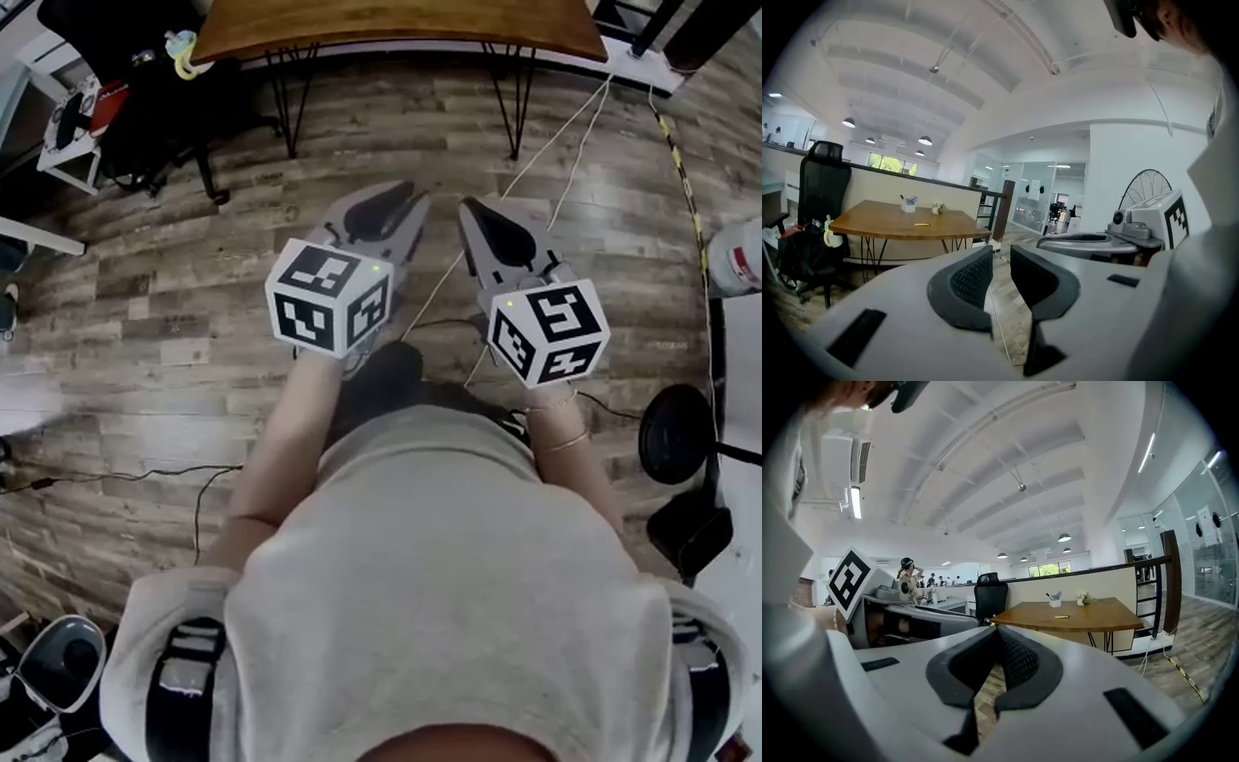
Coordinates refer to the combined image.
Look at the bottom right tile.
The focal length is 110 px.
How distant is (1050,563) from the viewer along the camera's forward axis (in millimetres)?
6107

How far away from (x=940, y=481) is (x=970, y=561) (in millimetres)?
3954

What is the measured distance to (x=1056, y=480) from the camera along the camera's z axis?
2707 millimetres

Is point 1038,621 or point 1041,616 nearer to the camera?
point 1038,621

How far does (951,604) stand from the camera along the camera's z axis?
1.640 m

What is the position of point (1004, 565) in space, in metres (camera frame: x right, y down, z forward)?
(0.296, -0.186, 6.439)

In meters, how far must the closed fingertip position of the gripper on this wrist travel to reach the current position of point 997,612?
1.327

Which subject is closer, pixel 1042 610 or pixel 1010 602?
pixel 1042 610

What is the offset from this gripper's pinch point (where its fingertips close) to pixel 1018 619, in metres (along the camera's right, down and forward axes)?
(0.154, 0.327, 0.703)

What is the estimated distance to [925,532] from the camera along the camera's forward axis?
4149 millimetres

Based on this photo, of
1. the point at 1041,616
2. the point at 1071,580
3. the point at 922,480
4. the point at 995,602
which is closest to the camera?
the point at 1041,616

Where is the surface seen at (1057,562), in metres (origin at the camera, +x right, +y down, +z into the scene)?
(3.356, -0.358, 6.069)

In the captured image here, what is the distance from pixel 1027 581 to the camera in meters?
1.340

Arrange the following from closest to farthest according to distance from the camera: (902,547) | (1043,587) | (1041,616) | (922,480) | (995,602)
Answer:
(1041,616) → (1043,587) → (995,602) → (922,480) → (902,547)

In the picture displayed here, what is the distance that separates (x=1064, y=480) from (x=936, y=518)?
4.590 metres

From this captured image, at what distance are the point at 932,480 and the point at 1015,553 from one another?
212.76 inches

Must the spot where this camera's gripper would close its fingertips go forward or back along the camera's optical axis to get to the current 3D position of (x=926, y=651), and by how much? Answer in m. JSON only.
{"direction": "back", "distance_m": 0.051}

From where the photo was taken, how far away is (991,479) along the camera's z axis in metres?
2.433

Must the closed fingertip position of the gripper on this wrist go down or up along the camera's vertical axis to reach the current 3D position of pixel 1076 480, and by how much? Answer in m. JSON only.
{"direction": "up", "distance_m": 2.765}

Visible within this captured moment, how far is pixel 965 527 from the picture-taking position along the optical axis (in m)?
4.916

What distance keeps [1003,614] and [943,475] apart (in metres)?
3.258

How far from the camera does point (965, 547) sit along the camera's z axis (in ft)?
18.273

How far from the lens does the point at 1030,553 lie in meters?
6.380

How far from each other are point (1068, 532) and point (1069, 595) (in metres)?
5.857

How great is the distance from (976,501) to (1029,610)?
12.584 feet

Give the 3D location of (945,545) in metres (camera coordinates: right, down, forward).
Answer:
(-2.533, -1.087, 4.880)

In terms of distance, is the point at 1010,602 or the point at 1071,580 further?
the point at 1010,602
